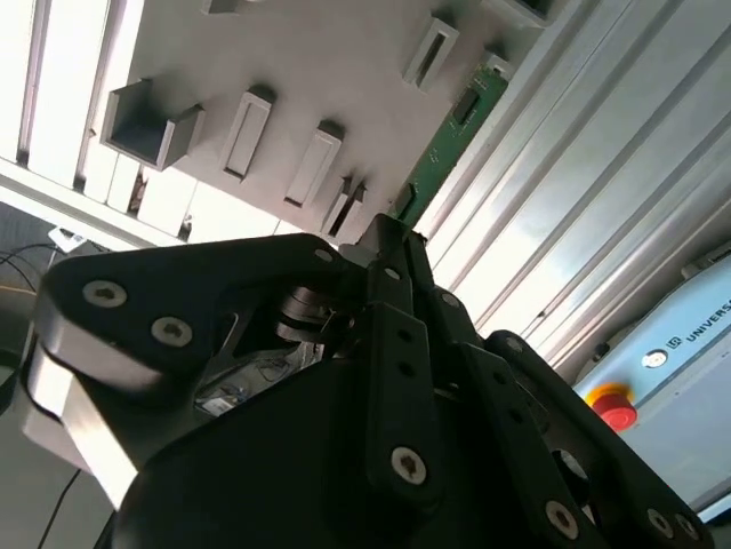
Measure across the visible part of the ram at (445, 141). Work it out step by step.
Actual span ≈ 1.3 cm
Edge pixels: (435, 135), (463, 153)
Span in pixels = √((463 − 435)² + (153 − 135)²) = 33 px
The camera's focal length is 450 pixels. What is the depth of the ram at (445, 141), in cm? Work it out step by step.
Distance = focal length × actual span / span in pixels = 450 × 1.3 / 33 = 17.7 cm
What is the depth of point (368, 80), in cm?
27.3
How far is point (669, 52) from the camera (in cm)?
26.2
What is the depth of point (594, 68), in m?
0.27
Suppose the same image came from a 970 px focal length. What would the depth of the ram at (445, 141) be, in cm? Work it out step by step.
Distance = focal length × actual span / span in pixels = 970 × 1.3 / 33 = 38.2 cm
